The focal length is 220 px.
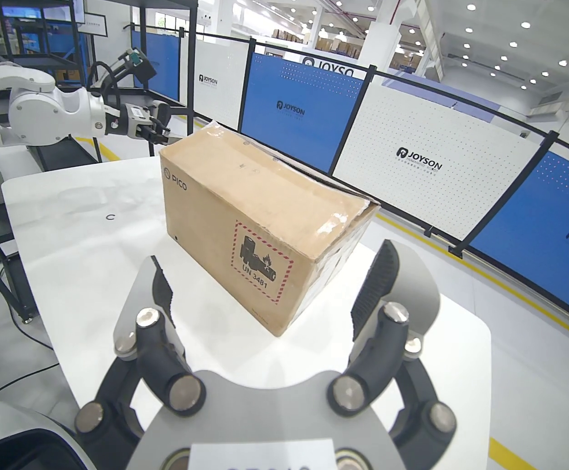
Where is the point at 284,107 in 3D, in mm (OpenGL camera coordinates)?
(-11, 1500, -2607)

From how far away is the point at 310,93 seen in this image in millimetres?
2398

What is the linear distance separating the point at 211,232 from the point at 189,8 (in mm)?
851

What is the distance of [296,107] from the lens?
2.537 metres

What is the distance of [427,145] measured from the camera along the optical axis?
2033mm

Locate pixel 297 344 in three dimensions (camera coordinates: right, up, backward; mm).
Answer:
(17, -165, -328)

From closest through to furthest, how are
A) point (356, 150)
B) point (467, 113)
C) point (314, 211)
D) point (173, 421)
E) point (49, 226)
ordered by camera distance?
point (173, 421) → point (314, 211) → point (49, 226) → point (467, 113) → point (356, 150)

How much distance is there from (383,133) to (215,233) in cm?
238.3

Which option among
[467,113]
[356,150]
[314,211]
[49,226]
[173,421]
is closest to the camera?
[173,421]

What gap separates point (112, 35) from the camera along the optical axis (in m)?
2.661

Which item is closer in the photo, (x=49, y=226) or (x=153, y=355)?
(x=153, y=355)

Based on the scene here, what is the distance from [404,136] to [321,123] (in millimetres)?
878

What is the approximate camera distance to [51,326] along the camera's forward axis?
0.829ft

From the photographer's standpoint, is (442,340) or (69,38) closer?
(442,340)

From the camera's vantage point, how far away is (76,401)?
0.209 m

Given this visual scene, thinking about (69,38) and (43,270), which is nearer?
(43,270)

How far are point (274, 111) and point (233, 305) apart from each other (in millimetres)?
2841

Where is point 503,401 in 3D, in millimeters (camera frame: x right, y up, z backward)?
(1114, -845, -1045)

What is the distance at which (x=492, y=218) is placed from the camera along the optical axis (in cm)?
194.6

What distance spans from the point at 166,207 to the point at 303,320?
30.7 cm

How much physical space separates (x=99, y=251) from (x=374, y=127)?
247.4 centimetres

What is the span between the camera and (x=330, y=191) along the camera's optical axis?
0.280m

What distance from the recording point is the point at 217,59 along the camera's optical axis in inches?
110.42
